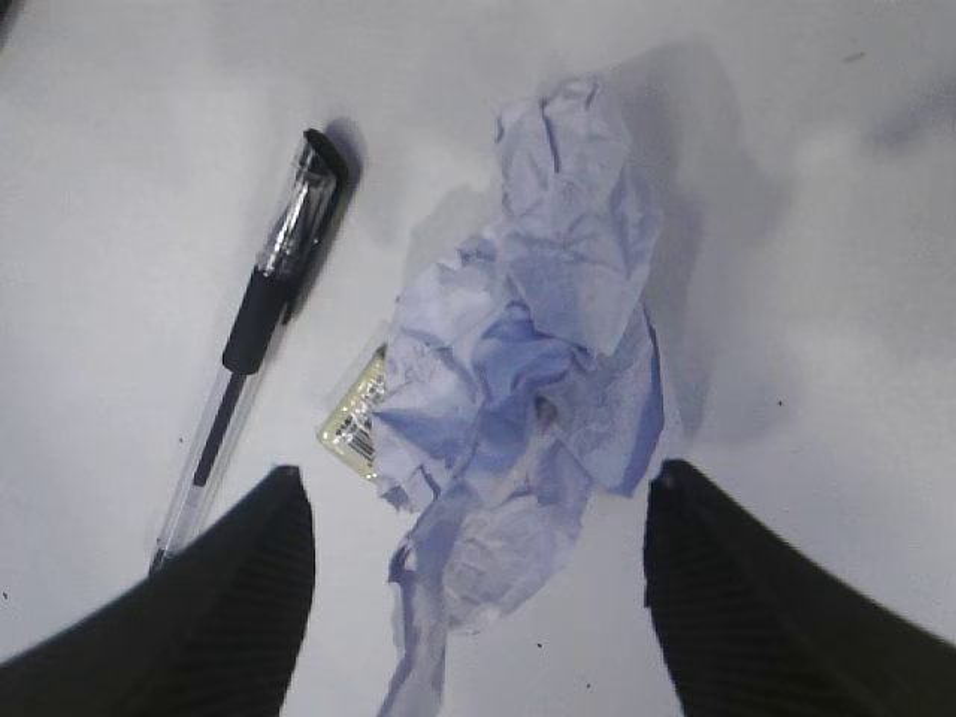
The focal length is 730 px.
What is the lateral distance, with direction, from the gripper tips to the pen @ (320, 175), in cm? Reply in plain English.
Approximately 3.6 centimetres to the left.

Looking through the gripper camera, what's the vertical distance between the gripper's aim line and the pen @ (320, 175), in cm? Reply in plain English.
It's 3.4 centimetres up.

How far does the hand need to go straight ahead to be even with the pen @ (320, 175), in cm? Reply in plain English.
7.9 centimetres more.

